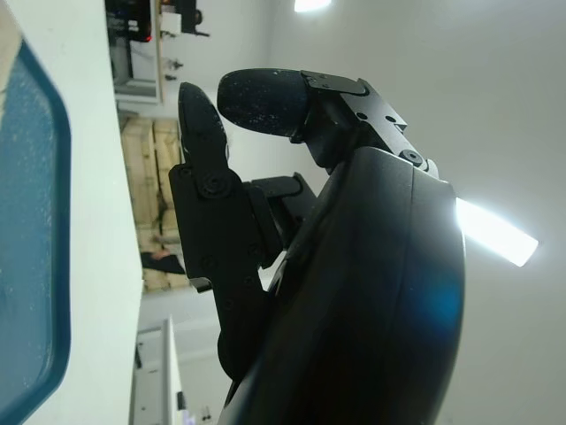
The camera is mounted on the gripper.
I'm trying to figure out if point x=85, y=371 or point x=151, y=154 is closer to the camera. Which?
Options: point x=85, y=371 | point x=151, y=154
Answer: point x=85, y=371
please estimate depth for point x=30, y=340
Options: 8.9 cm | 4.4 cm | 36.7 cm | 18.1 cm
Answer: 18.1 cm
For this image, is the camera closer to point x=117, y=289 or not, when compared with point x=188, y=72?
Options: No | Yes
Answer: Yes
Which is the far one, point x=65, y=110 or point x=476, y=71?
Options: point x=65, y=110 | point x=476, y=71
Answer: point x=476, y=71
